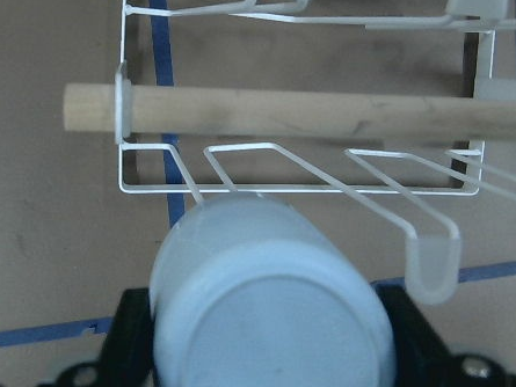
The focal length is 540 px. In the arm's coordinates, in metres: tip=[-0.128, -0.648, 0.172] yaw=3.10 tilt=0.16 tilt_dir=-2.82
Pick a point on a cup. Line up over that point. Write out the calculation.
Cup: at (270, 304)
Spot straight below the gripper: (261, 312)
Offset right in the image ≈ -0.005 m
Offset up in the image ≈ 0.017 m
Image right, in the arm's axes = (cos(yaw), sin(yaw)) = (cos(3.10), sin(3.10)) = (-0.999, 0.042)
Image up, in the arm's axes = (-sin(yaw), cos(yaw)) = (-0.042, -0.999)
Move = offset right × image right + offset up × image up = -0.005 × (-0.999, 0.042) + 0.017 × (-0.042, -0.999) = (0.004, -0.017) m
Target = tip + move = (-0.128, -0.648) + (0.004, -0.017) = (-0.124, -0.665) m
Distance to move = √(0.004² + (-0.017)²) = 0.017 m
Lined up to begin with (within 0.02 m)? 0.017 < 0.02, so yes
